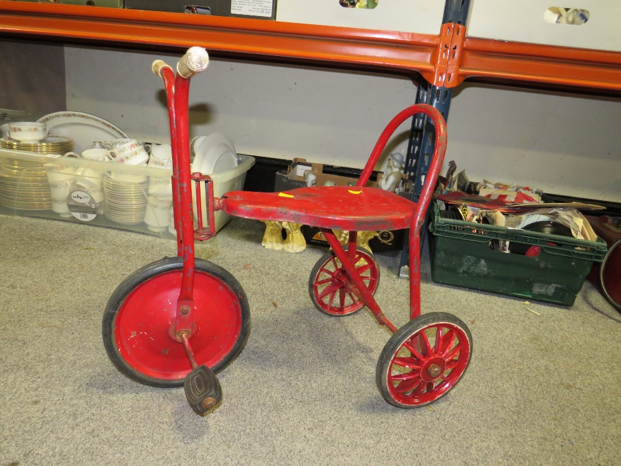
Pick the farther one: the front fork or the green plastic crate. Use a full sentence.
Between the front fork and the green plastic crate, the one lying at greater depth is the green plastic crate.

How much does the front fork measure along its longest side? Give it in centimetres. Use a full sentence.
From one end to the other, the front fork is roughly 47.2 cm.

how far is the green plastic crate at pixel (506, 268) from the front fork at pixel (182, 179) in real life
Give it in centimetres. Use a full sentence.
The direct distance between the front fork at pixel (182, 179) and the green plastic crate at pixel (506, 268) works out to 85.0 cm.

